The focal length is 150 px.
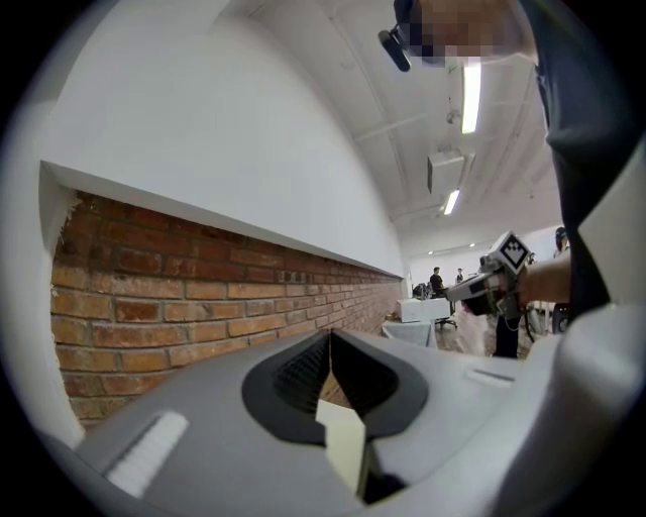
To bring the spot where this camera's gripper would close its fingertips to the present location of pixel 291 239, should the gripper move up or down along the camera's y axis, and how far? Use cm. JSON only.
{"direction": "up", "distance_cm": 10.4}

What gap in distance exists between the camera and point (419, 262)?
4769mm

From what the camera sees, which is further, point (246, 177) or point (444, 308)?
point (444, 308)

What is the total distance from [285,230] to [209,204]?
0.735 ft

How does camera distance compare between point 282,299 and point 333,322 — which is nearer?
point 282,299

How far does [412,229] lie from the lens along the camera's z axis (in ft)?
14.667

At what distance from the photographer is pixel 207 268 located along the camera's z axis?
368 millimetres

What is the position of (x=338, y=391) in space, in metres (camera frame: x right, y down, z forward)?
(0.079, 0.863, 0.767)

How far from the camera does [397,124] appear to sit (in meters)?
1.373

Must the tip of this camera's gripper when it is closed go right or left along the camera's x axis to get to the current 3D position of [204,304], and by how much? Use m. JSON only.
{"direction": "left", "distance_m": 0.341}

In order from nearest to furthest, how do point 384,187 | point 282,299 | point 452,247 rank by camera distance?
point 282,299
point 384,187
point 452,247

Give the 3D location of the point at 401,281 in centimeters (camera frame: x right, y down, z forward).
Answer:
(232.5, 81.3, 438.5)

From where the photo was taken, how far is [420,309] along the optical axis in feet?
5.345

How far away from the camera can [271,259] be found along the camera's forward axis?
1.880 ft

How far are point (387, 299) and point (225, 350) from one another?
2.354m

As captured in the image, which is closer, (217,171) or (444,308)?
(217,171)

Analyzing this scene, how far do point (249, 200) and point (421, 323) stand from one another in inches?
79.22

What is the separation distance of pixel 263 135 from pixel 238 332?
64.5 centimetres

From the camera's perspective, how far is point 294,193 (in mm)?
515

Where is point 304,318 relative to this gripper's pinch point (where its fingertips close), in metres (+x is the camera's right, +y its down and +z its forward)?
(-0.109, 0.241, 0.558)

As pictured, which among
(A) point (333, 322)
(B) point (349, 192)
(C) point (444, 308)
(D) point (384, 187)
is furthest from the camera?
(D) point (384, 187)

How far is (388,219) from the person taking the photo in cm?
303.0

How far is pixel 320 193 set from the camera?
0.678 meters

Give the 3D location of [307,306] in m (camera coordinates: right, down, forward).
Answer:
(-0.090, 0.248, 0.704)

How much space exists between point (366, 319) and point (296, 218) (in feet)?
4.083

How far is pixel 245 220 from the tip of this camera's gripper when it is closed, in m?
0.335

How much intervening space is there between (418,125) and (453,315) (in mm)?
4447
